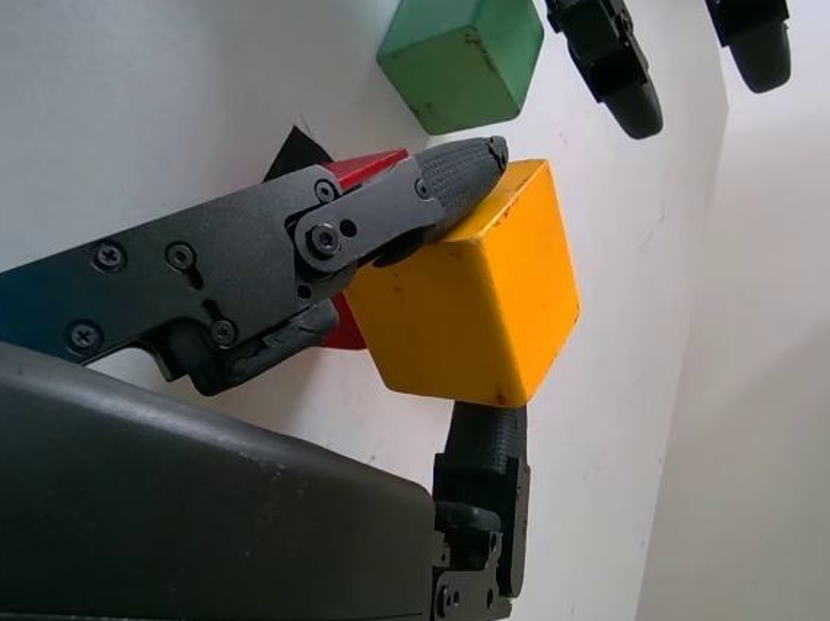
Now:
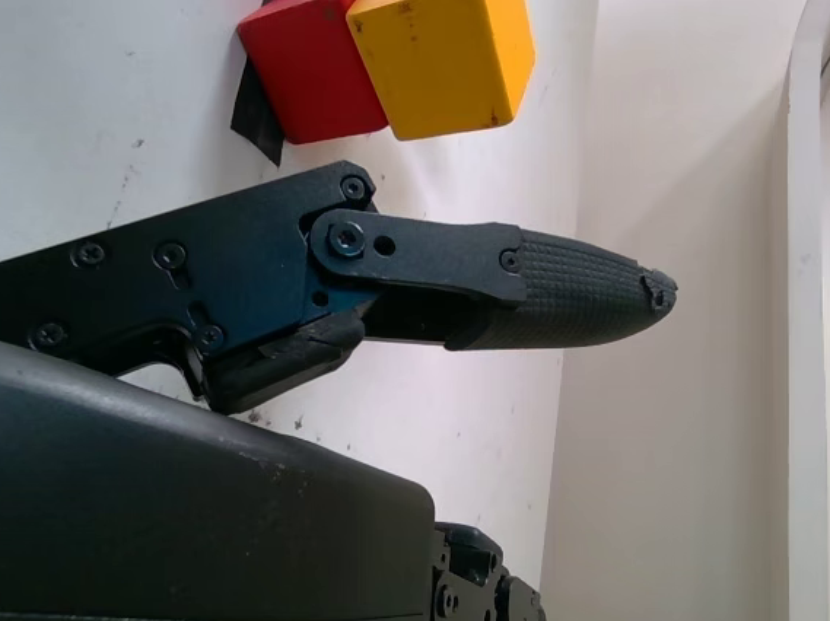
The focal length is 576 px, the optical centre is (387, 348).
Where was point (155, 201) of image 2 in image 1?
hidden
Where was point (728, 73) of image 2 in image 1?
out of view
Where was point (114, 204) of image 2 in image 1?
out of view
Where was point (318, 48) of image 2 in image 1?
hidden
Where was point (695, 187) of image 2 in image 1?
[822, 362]
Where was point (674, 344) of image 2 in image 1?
[788, 552]
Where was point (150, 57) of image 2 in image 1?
hidden
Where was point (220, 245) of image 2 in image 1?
on the gripper
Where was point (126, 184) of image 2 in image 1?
hidden
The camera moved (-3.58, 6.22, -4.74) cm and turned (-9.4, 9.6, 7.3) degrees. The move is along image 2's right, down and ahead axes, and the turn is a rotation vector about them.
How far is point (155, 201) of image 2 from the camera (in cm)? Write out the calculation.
In image 1: hidden, so can't triangulate
Depth ≈ 18.1 cm
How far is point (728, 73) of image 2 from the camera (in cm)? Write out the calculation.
In image 1: out of view, so can't triangulate
Depth ≈ 78.3 cm
